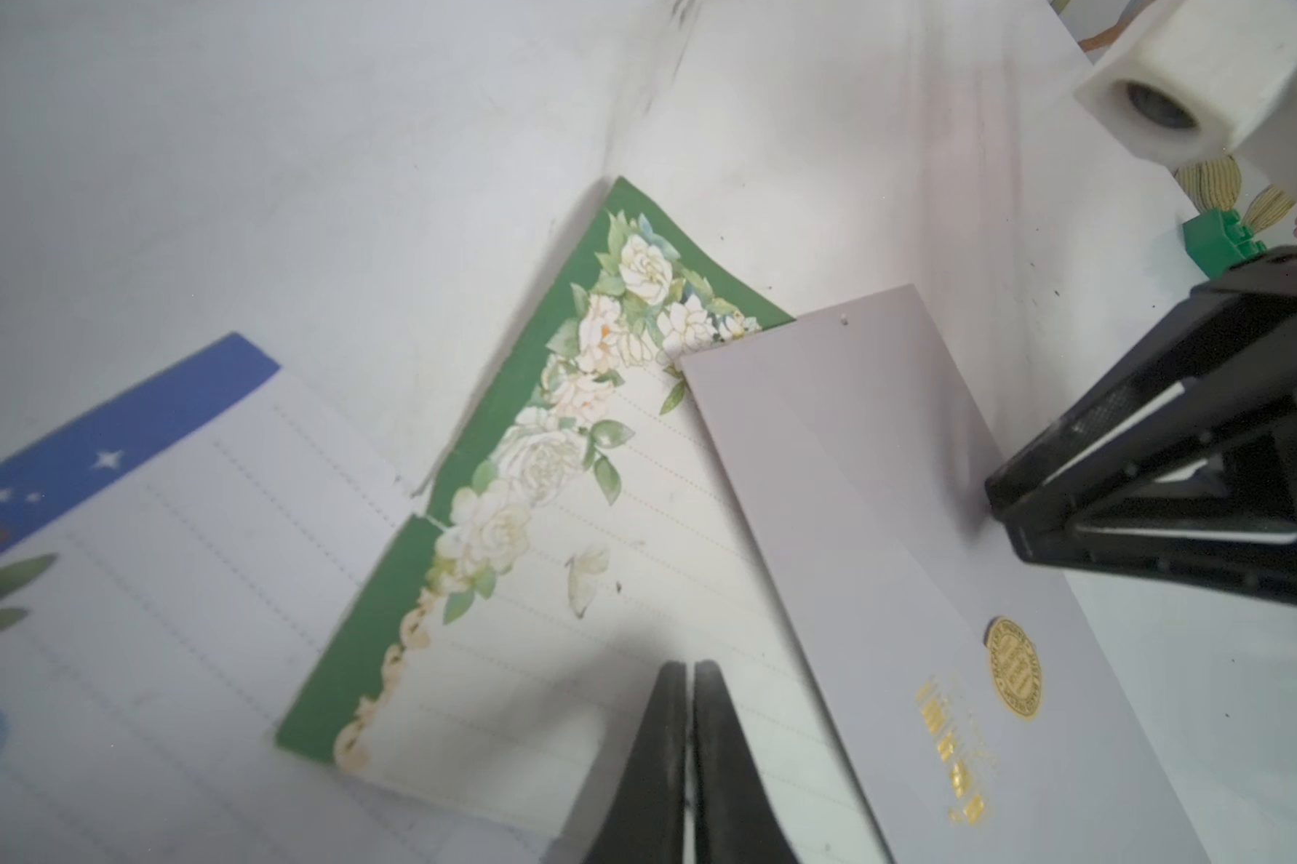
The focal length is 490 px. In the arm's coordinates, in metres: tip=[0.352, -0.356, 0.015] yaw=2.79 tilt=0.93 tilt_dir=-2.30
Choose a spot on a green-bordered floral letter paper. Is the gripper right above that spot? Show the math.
Green-bordered floral letter paper: at (529, 520)
Going straight down, the gripper lands at: (682, 690)
Offset right in the picture ≈ -0.033 m
Offset up in the picture ≈ 0.029 m
Picture right, in the arm's axes = (cos(yaw), sin(yaw)) = (cos(2.79), sin(2.79)) = (-0.939, 0.344)
Picture up, in the arm's axes = (-sin(yaw), cos(yaw)) = (-0.344, -0.939)
Move = offset right · picture right + offset up · picture up = -0.033 · (-0.939, 0.344) + 0.029 · (-0.344, -0.939) = (0.021, -0.039) m
New position = tip + move = (0.352, -0.356) + (0.021, -0.039) = (0.373, -0.395) m
Distance to move = √(0.021² + (-0.039)²) = 0.044 m
Lined up (within 0.02 m)? 0.044 ≥ 0.02, so no
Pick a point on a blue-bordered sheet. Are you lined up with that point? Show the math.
Blue-bordered sheet: at (152, 558)
Going straight down, the gripper lands at: (682, 690)
Offset right in the picture ≈ -0.085 m
Offset up in the picture ≈ 0.021 m
Picture right, in the arm's axes = (cos(yaw), sin(yaw)) = (cos(2.79), sin(2.79)) = (-0.939, 0.344)
Picture up, in the arm's axes = (-sin(yaw), cos(yaw)) = (-0.344, -0.939)
Move = offset right · picture right + offset up · picture up = -0.085 · (-0.939, 0.344) + 0.021 · (-0.344, -0.939) = (0.073, -0.049) m
New position = tip + move = (0.352, -0.356) + (0.073, -0.049) = (0.425, -0.405) m
Distance to move = √(0.073² + (-0.049)²) = 0.088 m
Lined up (within 0.02 m)? 0.088 ≥ 0.02, so no
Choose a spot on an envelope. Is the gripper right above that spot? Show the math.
Envelope: at (869, 483)
Going straight down, the gripper lands at: (682, 690)
Offset right in the picture ≈ 0.058 m
Offset up in the picture ≈ 0.046 m
Picture right, in the arm's axes = (cos(yaw), sin(yaw)) = (cos(2.79), sin(2.79)) = (-0.939, 0.344)
Picture up, in the arm's axes = (-sin(yaw), cos(yaw)) = (-0.344, -0.939)
Move = offset right · picture right + offset up · picture up = 0.058 · (-0.939, 0.344) + 0.046 · (-0.344, -0.939) = (-0.070, -0.023) m
New position = tip + move = (0.352, -0.356) + (-0.070, -0.023) = (0.282, -0.379) m
Distance to move = √((-0.070)² + (-0.023)²) = 0.074 m
Lined up (within 0.02 m)? 0.074 ≥ 0.02, so no
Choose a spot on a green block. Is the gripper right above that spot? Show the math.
Green block: at (1221, 244)
Going straight down, the gripper lands at: (682, 690)
Offset right in the picture ≈ 0.385 m
Offset up in the picture ≈ 0.228 m
Picture right, in the arm's axes = (cos(yaw), sin(yaw)) = (cos(2.79), sin(2.79)) = (-0.939, 0.344)
Picture up, in the arm's axes = (-sin(yaw), cos(yaw)) = (-0.344, -0.939)
Move = offset right · picture right + offset up · picture up = 0.385 · (-0.939, 0.344) + 0.228 · (-0.344, -0.939) = (-0.440, -0.082) m
New position = tip + move = (0.352, -0.356) + (-0.440, -0.082) = (-0.088, -0.438) m
Distance to move = √((-0.440)² + (-0.082)²) = 0.448 m
Lined up (within 0.02 m)? 0.448 ≥ 0.02, so no
